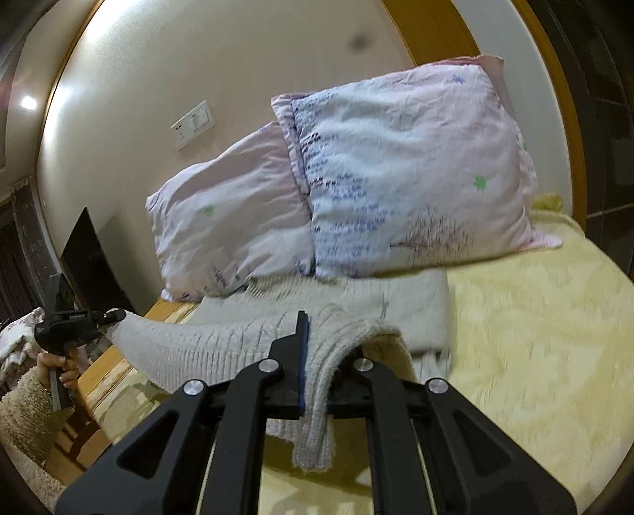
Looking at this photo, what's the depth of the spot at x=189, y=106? 0.521 meters
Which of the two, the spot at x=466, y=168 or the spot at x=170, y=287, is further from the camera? the spot at x=170, y=287
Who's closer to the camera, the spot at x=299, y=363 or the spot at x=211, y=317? the spot at x=299, y=363
